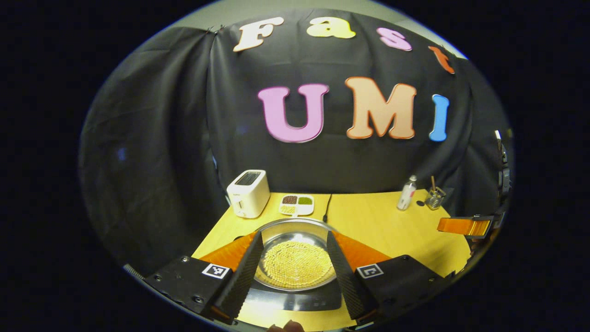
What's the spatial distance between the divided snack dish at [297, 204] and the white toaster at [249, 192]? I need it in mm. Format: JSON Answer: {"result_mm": 241}
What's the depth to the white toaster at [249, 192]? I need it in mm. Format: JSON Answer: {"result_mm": 542}
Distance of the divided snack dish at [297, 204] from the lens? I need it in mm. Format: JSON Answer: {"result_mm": 666}
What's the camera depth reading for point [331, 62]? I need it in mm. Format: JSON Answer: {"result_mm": 441}
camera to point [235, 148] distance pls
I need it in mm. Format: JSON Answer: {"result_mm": 728}
